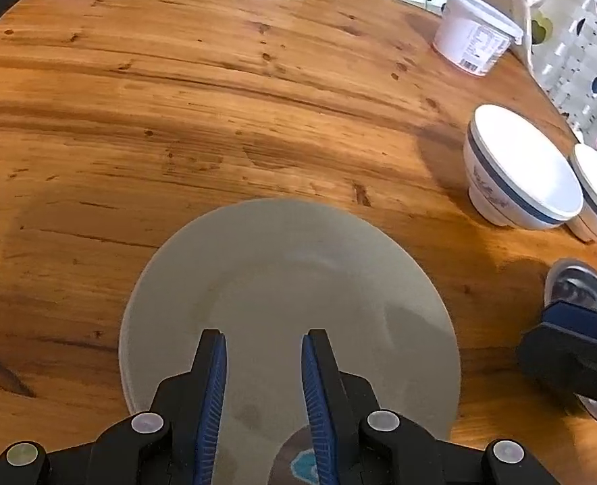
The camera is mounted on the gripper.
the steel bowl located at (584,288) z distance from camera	26.4 centimeters
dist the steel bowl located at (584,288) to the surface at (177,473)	31.3 centimeters
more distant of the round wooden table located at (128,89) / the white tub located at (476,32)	the white tub
